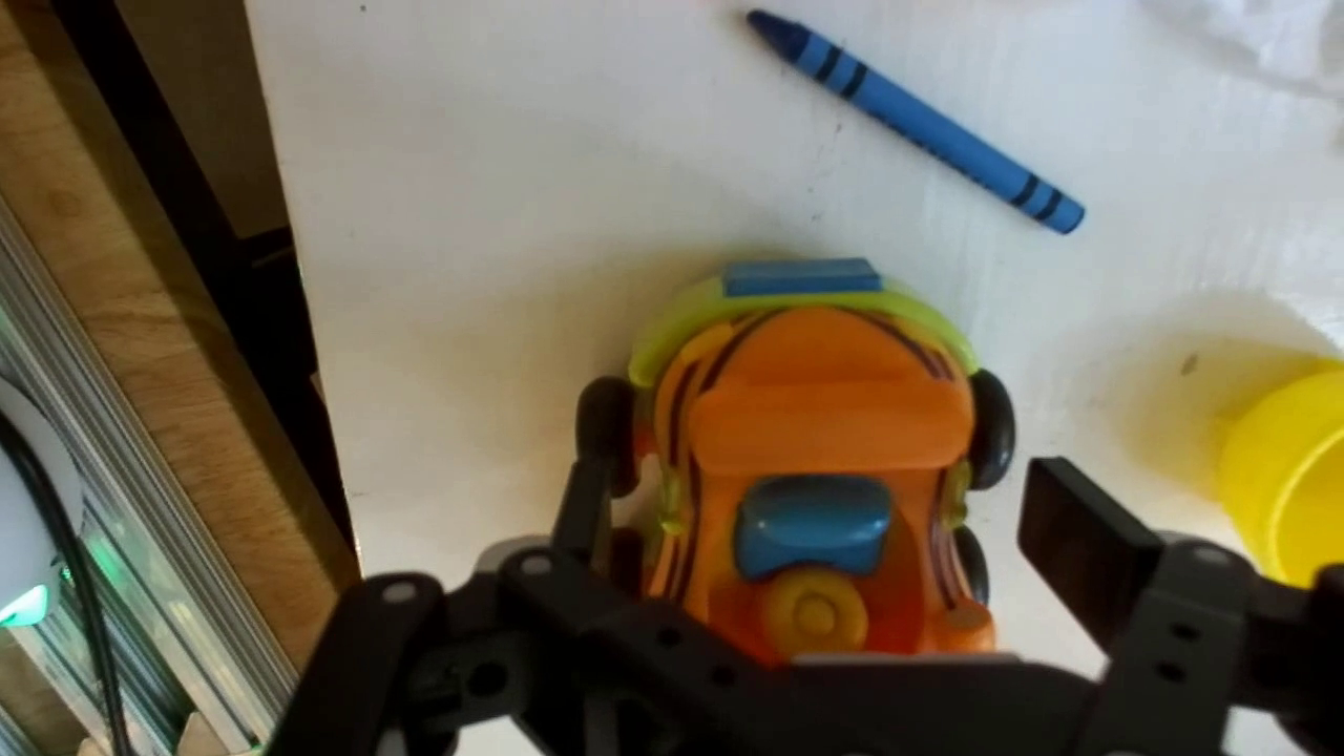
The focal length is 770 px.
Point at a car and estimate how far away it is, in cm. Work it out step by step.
Location: (830, 425)
Endpoints: (659, 468), (970, 451)
Size in pixels = sqrt((970 - 659)^2 + (468 - 451)^2) = 311 px
Actual size: about 6.0 cm
Depth = focal length * actual size / size in pixels = 770 * 6.0 / 311 = 14.9 cm
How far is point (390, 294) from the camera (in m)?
0.18
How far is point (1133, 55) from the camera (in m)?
0.16
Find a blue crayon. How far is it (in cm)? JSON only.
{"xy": [924, 126], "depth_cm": 16.2}
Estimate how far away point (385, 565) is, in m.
0.21
